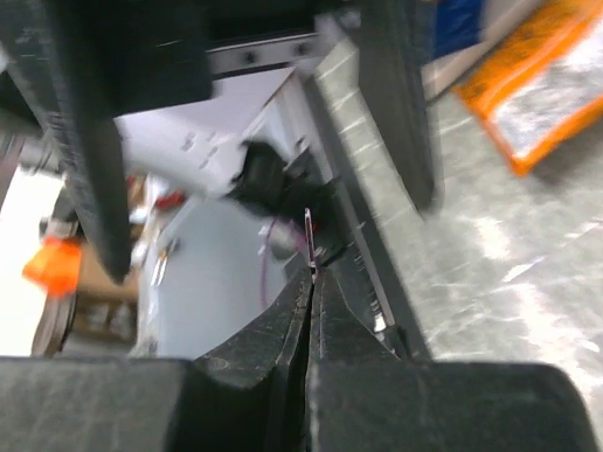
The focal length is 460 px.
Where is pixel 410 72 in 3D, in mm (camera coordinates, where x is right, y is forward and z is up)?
(30, 125, 42)

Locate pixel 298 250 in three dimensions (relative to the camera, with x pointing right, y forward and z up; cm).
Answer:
(-0.3, 65.3, -3.5)

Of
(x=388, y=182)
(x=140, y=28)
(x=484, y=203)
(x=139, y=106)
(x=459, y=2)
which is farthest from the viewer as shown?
(x=388, y=182)

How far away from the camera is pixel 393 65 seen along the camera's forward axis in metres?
0.132

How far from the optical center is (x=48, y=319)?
2165 millimetres

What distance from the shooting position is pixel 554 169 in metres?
0.406

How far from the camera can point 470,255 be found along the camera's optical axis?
0.448 m

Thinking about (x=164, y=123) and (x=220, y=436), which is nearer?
(x=220, y=436)

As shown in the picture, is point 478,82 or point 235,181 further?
point 235,181

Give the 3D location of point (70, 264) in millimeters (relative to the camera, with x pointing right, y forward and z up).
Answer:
(-1154, 2375, -193)

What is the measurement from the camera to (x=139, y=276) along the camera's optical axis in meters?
1.083

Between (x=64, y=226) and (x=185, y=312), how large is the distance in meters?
1.221

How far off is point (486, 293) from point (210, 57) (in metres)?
0.350

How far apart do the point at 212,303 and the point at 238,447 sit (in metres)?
0.765

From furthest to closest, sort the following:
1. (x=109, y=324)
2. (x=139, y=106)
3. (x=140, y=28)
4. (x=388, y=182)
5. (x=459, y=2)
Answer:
(x=109, y=324)
(x=388, y=182)
(x=459, y=2)
(x=139, y=106)
(x=140, y=28)

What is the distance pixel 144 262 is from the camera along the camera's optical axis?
108.4 cm

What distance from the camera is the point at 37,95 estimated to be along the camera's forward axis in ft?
0.385

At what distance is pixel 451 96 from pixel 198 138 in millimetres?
298

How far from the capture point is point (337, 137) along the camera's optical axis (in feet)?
2.223

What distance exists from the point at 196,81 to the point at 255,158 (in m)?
0.392

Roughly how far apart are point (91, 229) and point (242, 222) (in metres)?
0.683

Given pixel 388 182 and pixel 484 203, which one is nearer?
pixel 484 203

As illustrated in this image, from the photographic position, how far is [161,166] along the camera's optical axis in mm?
514
